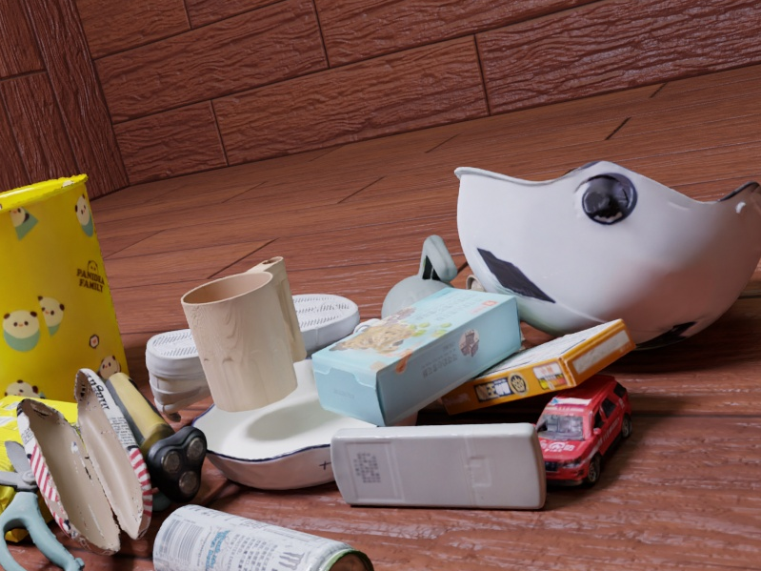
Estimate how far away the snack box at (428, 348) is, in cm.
71.3
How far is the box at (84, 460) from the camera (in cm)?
67.7
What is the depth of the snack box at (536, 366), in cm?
69.8
